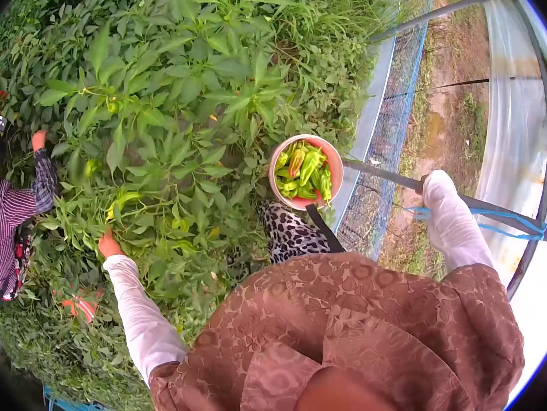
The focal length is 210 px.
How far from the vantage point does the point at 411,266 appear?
2413 mm

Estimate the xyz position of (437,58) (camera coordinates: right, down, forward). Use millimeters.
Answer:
(2230, -1900, 1614)

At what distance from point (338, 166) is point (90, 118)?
890 mm

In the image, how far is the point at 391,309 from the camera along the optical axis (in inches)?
7.23

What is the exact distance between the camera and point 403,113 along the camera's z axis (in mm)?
1459

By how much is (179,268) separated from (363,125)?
3.557 feet

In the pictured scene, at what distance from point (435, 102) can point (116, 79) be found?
119.55 inches

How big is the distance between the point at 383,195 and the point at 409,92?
1.003 metres

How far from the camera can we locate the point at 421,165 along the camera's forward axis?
7.075 feet

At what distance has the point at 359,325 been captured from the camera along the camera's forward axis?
0.501 ft

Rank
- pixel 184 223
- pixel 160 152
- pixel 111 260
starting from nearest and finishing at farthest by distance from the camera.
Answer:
pixel 111 260 → pixel 160 152 → pixel 184 223

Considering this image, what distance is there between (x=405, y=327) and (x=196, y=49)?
0.561 meters

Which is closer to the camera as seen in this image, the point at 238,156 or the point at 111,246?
the point at 111,246

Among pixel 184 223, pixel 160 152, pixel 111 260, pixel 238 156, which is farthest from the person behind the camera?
pixel 238 156

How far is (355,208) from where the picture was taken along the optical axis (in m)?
1.638

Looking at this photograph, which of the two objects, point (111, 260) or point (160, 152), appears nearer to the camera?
point (111, 260)

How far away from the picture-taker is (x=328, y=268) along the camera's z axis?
0.920ft

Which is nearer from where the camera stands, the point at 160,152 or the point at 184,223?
the point at 160,152

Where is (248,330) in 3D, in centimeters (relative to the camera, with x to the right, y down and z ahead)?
(-3.2, 16.5, 24.1)

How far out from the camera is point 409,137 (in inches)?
62.60

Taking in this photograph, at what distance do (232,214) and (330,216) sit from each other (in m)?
0.571

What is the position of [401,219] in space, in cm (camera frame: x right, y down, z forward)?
(149.7, 18.9, 214.5)

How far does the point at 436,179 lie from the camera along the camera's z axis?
15.47 inches
